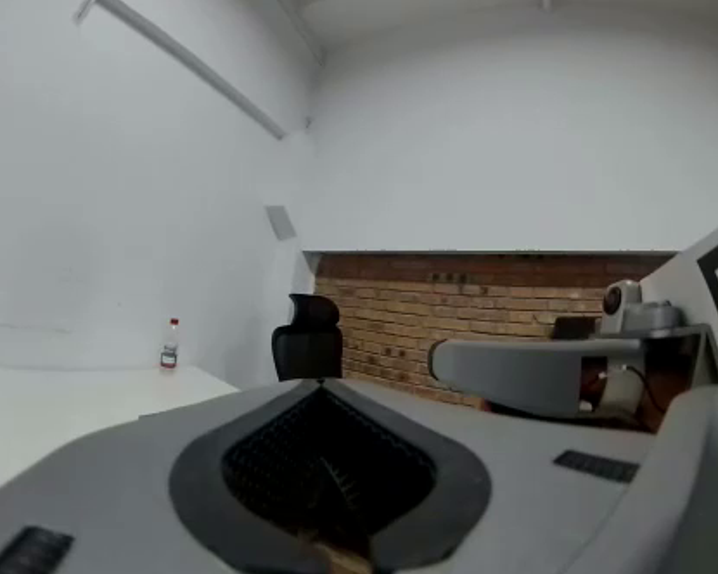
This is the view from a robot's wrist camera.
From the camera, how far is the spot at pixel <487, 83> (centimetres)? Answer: 121.1 cm
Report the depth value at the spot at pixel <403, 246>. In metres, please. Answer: 1.346 m
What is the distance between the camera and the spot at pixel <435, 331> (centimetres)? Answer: 139.2 cm
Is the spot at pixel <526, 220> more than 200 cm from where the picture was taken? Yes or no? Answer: No
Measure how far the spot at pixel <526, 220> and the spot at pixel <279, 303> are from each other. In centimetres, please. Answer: 139.8 cm
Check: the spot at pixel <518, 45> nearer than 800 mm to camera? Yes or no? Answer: No
